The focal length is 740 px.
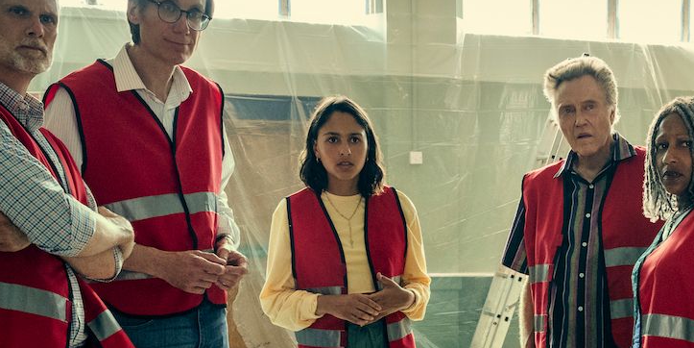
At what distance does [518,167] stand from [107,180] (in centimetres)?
362

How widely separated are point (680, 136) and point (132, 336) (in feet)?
3.83

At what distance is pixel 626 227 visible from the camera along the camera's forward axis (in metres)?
1.68

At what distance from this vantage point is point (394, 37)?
477 centimetres

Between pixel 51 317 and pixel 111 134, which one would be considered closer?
pixel 51 317

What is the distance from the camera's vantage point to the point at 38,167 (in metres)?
1.24

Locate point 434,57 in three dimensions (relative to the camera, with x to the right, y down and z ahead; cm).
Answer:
(57, -75, 477)

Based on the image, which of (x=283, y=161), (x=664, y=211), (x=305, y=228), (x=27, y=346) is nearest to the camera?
(x=27, y=346)

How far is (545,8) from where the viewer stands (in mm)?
5226

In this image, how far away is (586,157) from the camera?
1799 millimetres

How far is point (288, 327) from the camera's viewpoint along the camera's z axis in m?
1.86

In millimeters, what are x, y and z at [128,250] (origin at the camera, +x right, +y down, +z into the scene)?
(-388, 140, 1407)

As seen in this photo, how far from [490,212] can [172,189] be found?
345 cm

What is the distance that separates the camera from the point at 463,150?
15.7 feet

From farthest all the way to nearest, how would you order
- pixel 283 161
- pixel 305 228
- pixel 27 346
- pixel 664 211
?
pixel 283 161
pixel 305 228
pixel 664 211
pixel 27 346

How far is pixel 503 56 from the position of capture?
4.92 metres

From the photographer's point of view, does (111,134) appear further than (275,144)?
No

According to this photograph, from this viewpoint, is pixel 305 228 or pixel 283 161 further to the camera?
pixel 283 161

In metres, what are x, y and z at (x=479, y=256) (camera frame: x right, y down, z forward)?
(0.88, 0.54, 4.81)

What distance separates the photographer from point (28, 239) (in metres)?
1.25

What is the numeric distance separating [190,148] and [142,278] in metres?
0.29

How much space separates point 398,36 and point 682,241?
360cm

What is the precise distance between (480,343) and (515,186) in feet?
3.47
